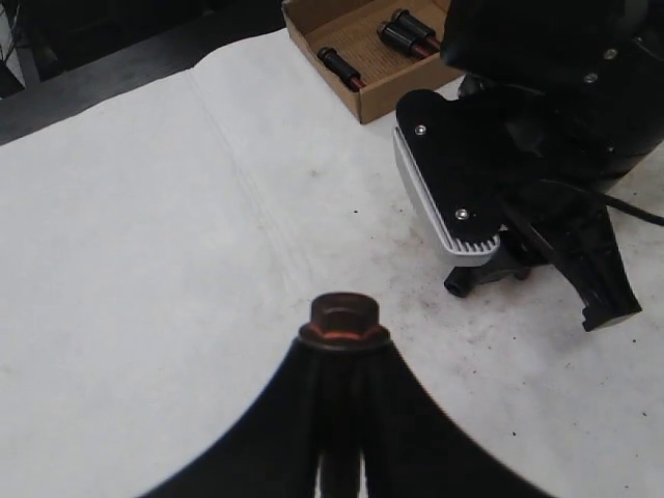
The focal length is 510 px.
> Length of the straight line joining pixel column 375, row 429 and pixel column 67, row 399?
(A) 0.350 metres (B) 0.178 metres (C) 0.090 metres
A
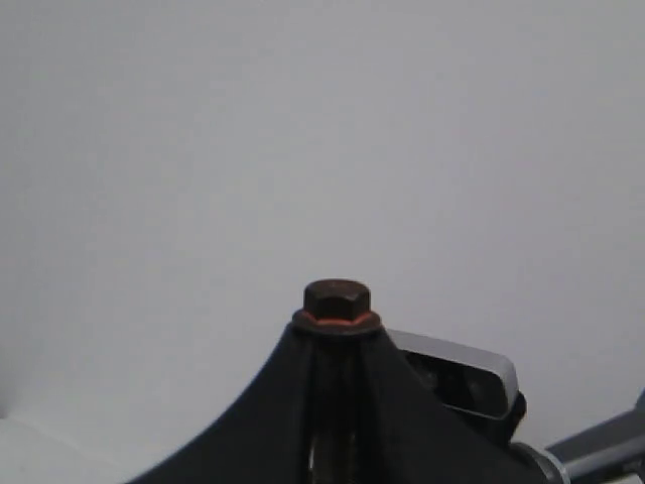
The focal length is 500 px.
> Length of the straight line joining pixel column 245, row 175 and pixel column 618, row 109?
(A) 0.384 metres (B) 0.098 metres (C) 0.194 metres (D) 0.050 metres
A
